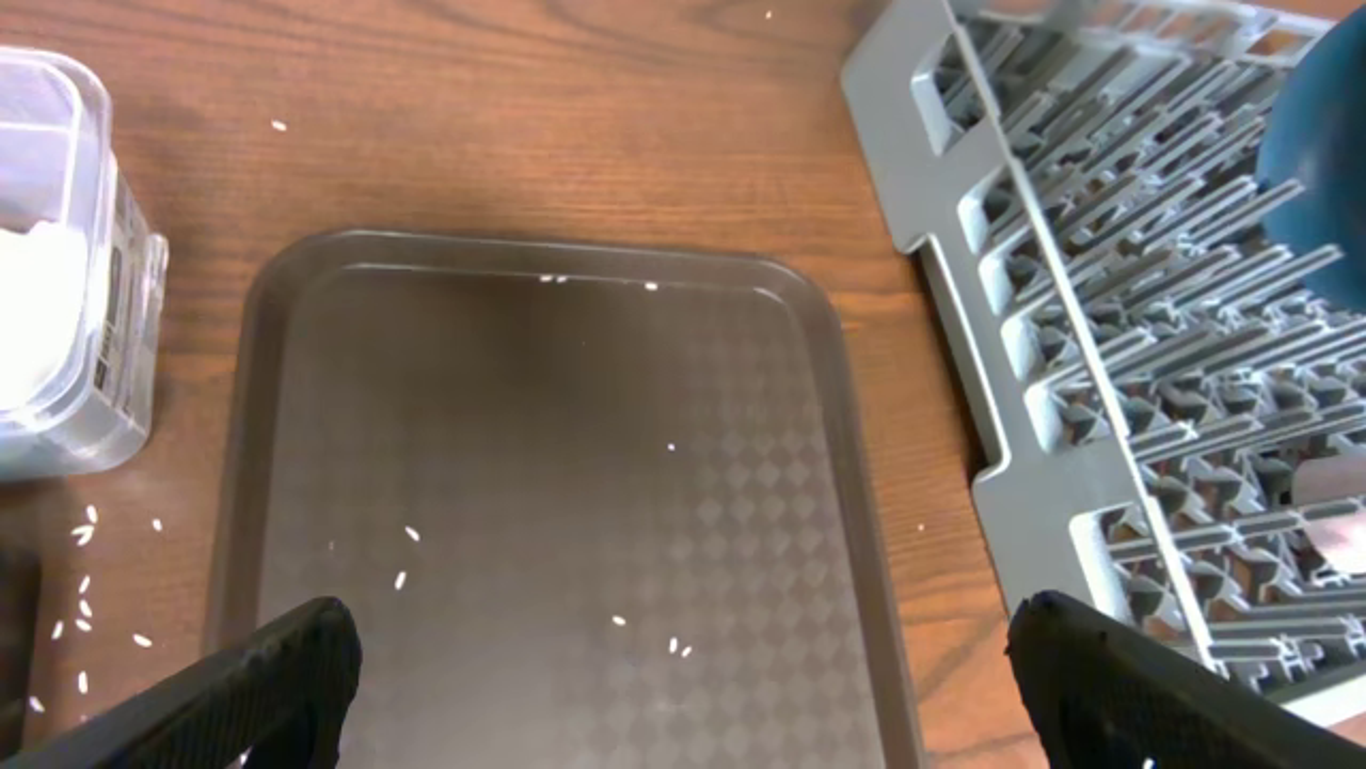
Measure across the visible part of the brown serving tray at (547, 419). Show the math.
Real size ≈ 30.6 cm
Edge pixels: (225, 500), (869, 500)
Apparent size = 869 - 225 = 644 px
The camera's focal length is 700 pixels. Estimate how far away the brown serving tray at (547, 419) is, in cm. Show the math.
Distance from the camera = focal length · real size / apparent size = 700 · 30.6 / 644 = 33.3 cm
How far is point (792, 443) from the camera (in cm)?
38.0
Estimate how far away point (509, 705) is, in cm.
29.0
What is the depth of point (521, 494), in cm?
32.3
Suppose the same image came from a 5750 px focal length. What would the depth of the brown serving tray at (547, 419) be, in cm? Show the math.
Distance from the camera = focal length · real size / apparent size = 5750 · 30.6 / 644 = 273.2 cm
